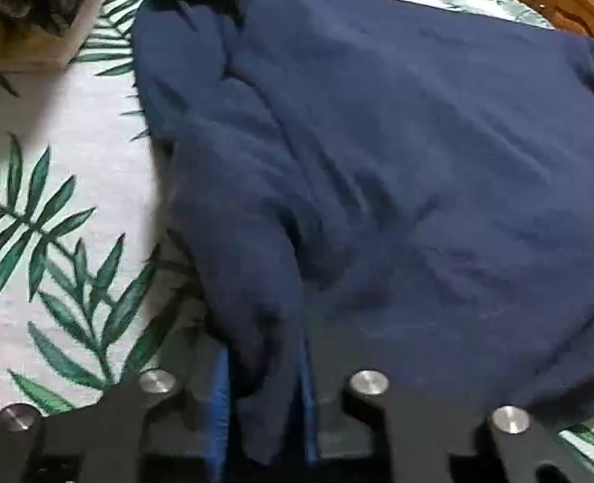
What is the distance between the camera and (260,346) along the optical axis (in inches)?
4.04

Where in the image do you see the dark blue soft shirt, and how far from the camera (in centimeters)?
[425, 160], 17.6 centimeters

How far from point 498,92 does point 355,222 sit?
0.170 meters

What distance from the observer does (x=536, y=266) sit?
16.9 centimetres

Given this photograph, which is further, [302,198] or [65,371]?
[302,198]

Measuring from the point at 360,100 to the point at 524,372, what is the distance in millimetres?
119

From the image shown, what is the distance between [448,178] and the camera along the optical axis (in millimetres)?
178

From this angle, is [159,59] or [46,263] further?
[159,59]

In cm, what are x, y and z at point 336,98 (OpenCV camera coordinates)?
(1.6, -5.5, 17.3)

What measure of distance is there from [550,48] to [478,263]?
1.013 feet

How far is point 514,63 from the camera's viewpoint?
0.292m

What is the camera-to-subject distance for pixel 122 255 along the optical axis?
0.131 m

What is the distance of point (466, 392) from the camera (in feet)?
0.418

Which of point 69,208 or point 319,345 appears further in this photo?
point 69,208

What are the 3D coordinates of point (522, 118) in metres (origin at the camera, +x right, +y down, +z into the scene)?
(0.135, -0.069, 0.243)

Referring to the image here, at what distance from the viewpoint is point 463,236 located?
164mm

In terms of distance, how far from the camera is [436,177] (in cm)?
17.4

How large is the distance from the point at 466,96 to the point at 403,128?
75 mm
